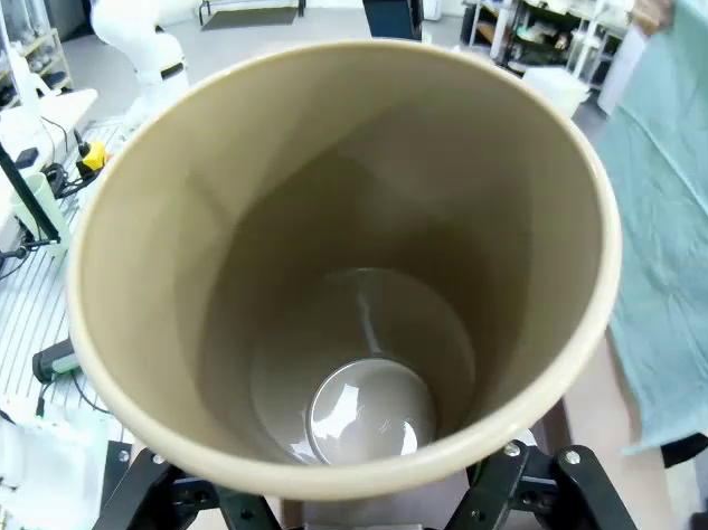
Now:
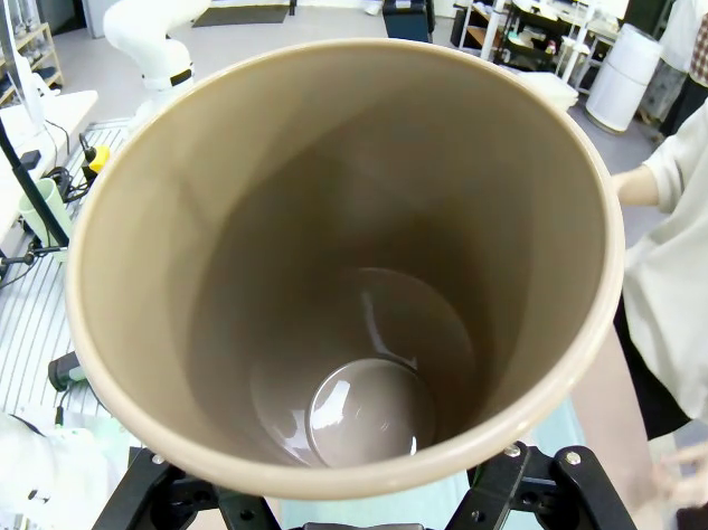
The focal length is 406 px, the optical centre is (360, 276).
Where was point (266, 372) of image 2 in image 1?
moved
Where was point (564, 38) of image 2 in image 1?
[573, 33]
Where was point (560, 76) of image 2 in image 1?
[571, 72]
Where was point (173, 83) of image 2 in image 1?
[164, 77]
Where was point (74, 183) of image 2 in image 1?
[70, 179]
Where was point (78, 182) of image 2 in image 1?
[74, 178]
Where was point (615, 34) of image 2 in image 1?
[625, 28]
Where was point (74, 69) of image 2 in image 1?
[83, 74]
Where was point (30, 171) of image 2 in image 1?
[26, 168]
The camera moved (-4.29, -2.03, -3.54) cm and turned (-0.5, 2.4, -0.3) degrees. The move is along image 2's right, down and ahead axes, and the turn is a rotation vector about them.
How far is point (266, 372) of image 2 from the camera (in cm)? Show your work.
In image 1: it moved, so can't triangulate
Estimated depth ≈ 14.5 cm
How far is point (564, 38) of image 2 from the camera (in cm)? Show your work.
In image 1: (573, 33)
Lens distortion: too large to triangulate
Estimated depth ≈ 233.8 cm
